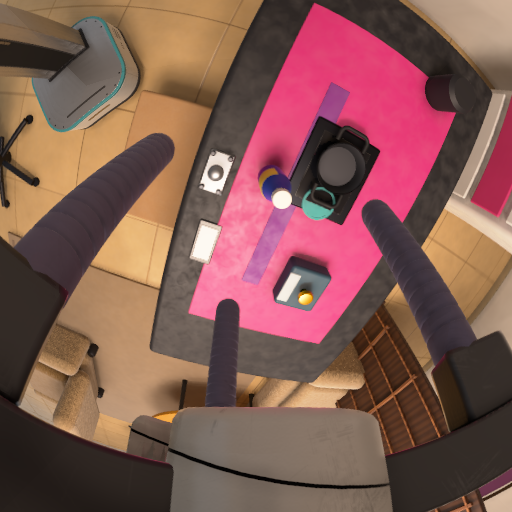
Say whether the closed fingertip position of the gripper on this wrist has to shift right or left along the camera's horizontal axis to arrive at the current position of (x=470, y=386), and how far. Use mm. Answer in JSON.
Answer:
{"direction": "right", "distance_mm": 58}

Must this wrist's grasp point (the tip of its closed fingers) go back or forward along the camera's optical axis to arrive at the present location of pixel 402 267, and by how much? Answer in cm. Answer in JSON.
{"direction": "back", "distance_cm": 5.3}

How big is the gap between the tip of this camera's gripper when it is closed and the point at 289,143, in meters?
0.447

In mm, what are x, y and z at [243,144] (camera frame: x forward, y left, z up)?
(518, 28, 246)

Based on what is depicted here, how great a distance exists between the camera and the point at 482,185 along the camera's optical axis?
75.0cm

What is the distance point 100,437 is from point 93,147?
534.7 cm

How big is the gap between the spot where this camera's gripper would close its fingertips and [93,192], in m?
0.097

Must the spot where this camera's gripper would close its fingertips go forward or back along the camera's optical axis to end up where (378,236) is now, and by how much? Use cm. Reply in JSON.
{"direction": "back", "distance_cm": 3.3}

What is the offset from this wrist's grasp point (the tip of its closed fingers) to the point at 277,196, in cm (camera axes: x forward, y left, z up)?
(26.0, -3.5, 8.0)

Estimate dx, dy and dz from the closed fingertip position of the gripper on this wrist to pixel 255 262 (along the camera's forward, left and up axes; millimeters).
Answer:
(519, 1, -33)

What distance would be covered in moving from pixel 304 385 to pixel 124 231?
165.9 centimetres

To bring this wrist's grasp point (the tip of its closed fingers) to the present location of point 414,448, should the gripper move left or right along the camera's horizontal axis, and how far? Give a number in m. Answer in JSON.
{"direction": "right", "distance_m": 0.036}

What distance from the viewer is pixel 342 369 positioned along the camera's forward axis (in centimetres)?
160.1

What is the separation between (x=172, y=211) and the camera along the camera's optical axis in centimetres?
104.1

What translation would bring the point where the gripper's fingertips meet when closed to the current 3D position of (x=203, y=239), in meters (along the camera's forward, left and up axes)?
(0.478, 0.131, 0.025)

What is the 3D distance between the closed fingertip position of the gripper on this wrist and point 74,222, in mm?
104

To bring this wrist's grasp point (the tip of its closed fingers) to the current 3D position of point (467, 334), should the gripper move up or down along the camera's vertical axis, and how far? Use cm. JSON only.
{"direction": "down", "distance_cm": 4.0}

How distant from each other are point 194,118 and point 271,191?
0.653 metres

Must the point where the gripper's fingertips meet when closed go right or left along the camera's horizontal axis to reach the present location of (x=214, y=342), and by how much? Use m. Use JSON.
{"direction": "left", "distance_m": 0.025}

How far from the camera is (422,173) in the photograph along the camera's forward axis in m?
0.553
